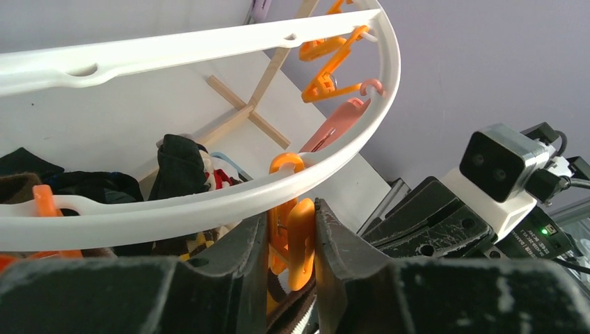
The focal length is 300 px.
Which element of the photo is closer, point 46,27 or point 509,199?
point 509,199

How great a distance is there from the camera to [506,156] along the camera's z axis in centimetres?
19.0

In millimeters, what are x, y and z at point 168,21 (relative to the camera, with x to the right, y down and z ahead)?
(-341, -393, 792)

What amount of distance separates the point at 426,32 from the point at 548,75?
10.96 inches

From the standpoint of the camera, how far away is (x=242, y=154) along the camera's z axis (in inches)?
28.03

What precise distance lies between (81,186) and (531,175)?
0.53 metres

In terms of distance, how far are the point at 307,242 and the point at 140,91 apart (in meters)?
0.69

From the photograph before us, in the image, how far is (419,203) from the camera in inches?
8.18

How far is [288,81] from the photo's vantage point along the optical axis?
0.96 m

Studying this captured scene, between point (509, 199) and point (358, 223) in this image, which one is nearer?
point (509, 199)

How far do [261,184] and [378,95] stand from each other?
0.299ft

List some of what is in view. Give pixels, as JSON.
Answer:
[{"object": "large round white plastic hanger", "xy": [209, 202]}]

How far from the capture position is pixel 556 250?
230 mm

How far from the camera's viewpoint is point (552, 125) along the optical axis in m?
0.67

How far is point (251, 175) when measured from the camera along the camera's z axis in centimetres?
69.1

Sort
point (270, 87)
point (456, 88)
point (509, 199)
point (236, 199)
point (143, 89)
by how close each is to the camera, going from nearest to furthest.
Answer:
1. point (236, 199)
2. point (509, 199)
3. point (143, 89)
4. point (456, 88)
5. point (270, 87)

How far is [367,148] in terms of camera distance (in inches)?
38.48

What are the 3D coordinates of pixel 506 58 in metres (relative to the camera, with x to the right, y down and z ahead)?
(0.472, -0.248, 0.666)
